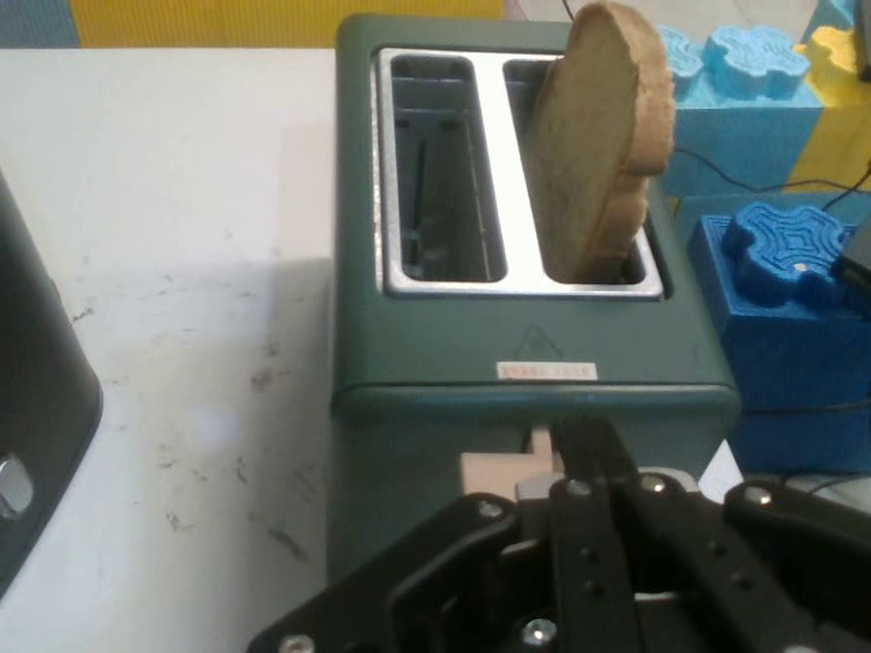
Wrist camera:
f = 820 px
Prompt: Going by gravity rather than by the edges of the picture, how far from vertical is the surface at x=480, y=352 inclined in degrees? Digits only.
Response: 88

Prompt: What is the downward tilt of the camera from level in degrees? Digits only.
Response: 49

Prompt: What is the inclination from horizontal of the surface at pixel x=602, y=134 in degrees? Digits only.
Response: 81

